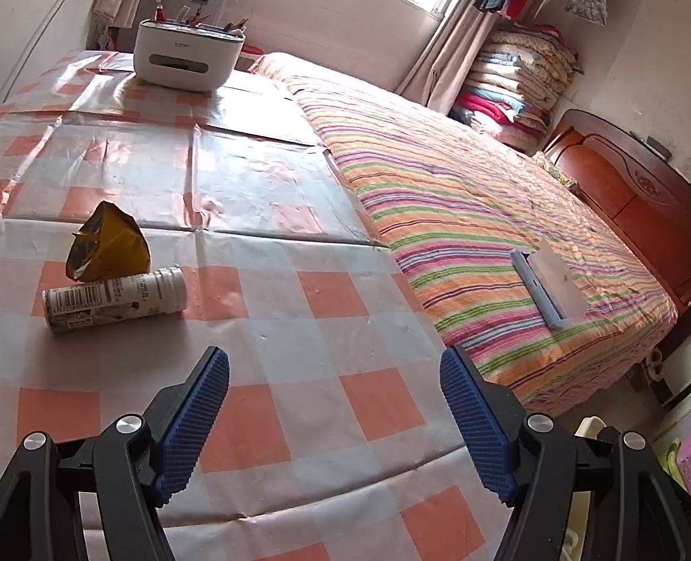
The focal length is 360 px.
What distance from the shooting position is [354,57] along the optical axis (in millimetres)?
2352

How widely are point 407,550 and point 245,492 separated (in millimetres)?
109

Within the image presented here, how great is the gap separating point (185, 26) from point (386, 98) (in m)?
0.85

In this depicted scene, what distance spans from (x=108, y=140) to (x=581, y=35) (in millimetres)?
3275

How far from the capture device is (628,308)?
0.79 m

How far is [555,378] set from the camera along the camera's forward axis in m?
0.42

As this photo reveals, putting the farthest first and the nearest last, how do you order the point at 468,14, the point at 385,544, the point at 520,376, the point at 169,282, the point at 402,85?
1. the point at 402,85
2. the point at 468,14
3. the point at 520,376
4. the point at 169,282
5. the point at 385,544

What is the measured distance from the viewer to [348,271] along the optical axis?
36.2cm

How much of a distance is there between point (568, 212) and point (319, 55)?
2.03 metres

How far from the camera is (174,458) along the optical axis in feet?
0.24

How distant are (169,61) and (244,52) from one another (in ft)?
6.10

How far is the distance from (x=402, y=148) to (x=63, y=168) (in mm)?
671

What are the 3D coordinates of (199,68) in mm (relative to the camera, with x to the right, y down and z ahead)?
(-256, -372, 510)

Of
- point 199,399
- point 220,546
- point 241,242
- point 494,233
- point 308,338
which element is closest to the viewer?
point 199,399

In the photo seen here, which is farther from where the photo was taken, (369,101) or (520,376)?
(369,101)

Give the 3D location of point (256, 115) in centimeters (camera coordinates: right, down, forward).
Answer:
(-15.9, -29.5, 57.7)

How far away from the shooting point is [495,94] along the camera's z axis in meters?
2.25

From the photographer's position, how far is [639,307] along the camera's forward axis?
86.9 centimetres

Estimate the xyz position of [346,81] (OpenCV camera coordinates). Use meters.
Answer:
(0.009, -0.721, 1.157)

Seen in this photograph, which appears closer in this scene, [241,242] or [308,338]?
[308,338]

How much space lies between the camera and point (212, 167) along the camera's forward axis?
40.0 centimetres

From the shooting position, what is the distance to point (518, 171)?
1.38 meters

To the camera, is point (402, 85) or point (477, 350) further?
point (402, 85)
